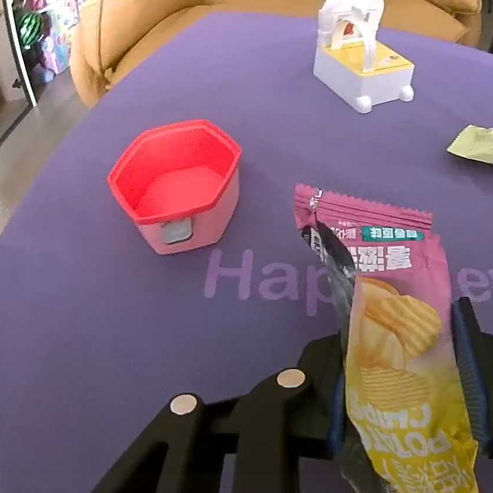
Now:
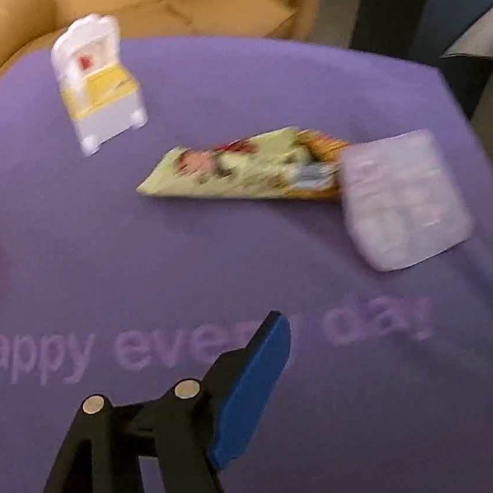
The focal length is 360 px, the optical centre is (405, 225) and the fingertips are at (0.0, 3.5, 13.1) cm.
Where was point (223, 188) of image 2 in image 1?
out of view
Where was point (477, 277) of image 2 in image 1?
out of view
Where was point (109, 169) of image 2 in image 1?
[393, 130]
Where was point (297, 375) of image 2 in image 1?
out of view
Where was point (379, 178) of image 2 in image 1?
out of view
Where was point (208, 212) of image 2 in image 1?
out of view
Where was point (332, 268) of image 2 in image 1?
out of view
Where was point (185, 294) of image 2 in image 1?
out of view
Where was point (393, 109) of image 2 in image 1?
out of view
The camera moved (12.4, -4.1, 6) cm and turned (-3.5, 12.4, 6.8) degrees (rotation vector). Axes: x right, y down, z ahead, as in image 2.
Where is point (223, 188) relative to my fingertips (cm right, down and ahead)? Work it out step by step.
Match in image 1: out of view, so can't triangulate
Estimated depth ≈ 17.4 cm
Right of the camera ≈ -9.7 cm
Down from the camera ≈ -2.0 cm
Offset = (right, down, depth) - fingertips = (-9.7, -2.0, 17.4) - (0.0, 3.5, 13.1) = (-9.7, -5.5, 4.3) cm
Would closing now pinch that exact spot? no
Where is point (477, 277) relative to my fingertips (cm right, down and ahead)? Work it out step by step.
Match in image 1: out of view, so can't triangulate
Estimated depth ≈ 21.5 cm
Right of the camera = (x - centre x) × depth / focal length = (477 - 405) × 21.5 / 360 = 4.3 cm
Down from the camera = (y - centre y) × depth / focal length = (277 - 225) × 21.5 / 360 = 3.1 cm
Offset = (right, down, depth) - fingertips = (4.3, 3.1, 21.5) - (0.0, 3.5, 13.1) = (4.3, -0.4, 8.4) cm
Would closing now pinch that exact spot? no
